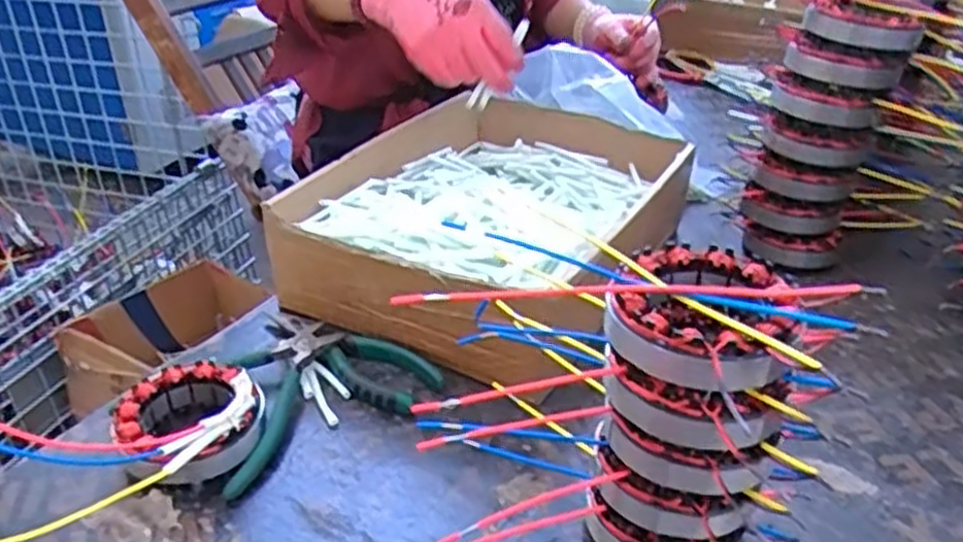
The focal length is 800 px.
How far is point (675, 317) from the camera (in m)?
0.35
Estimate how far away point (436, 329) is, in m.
0.63
